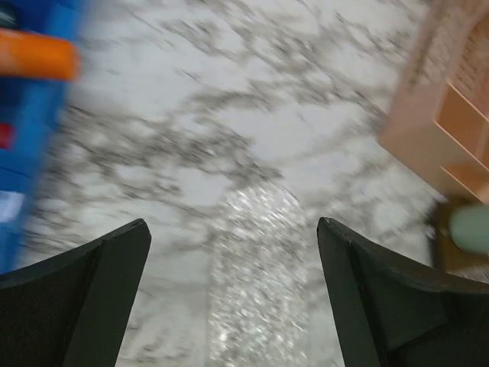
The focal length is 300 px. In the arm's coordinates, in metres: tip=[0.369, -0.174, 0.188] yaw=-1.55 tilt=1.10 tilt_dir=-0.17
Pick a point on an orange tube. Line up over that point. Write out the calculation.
Orange tube: at (29, 55)
Where the gripper would land: (181, 235)
Gap right in the image ≈ -0.122 m
Gap up in the image ≈ 0.118 m
Image right, in the arm's axes = (cos(yaw), sin(yaw)) = (cos(-1.55), sin(-1.55)) = (0.021, -1.000)
Image up, in the arm's axes = (-sin(yaw), cos(yaw)) = (1.000, 0.021)
Move = gap right × image right + gap up × image up = -0.122 × (0.021, -1.000) + 0.118 × (1.000, 0.021) = (0.115, 0.124) m
Target = tip + move = (0.369, -0.174) + (0.115, 0.124) = (0.484, -0.050) m
Length of the move = √(0.115² + 0.124²) = 0.169 m
Already lined up (within 0.02 m)? 0.169 ≥ 0.02, so no
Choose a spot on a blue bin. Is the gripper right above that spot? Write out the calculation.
Blue bin: at (31, 103)
Where the gripper would land: (181, 235)
Gap right in the image ≈ -0.125 m
Gap up in the image ≈ 0.095 m
Image right, in the arm's axes = (cos(yaw), sin(yaw)) = (cos(-1.55), sin(-1.55)) = (0.021, -1.000)
Image up, in the arm's axes = (-sin(yaw), cos(yaw)) = (1.000, 0.021)
Move = gap right × image right + gap up × image up = -0.125 × (0.021, -1.000) + 0.095 × (1.000, 0.021) = (0.092, 0.127) m
Target = tip + move = (0.369, -0.174) + (0.092, 0.127) = (0.461, -0.047) m
Length of the move = √(0.092² + 0.127²) = 0.157 m
Lined up (within 0.02 m)? 0.157 ≥ 0.02, so no
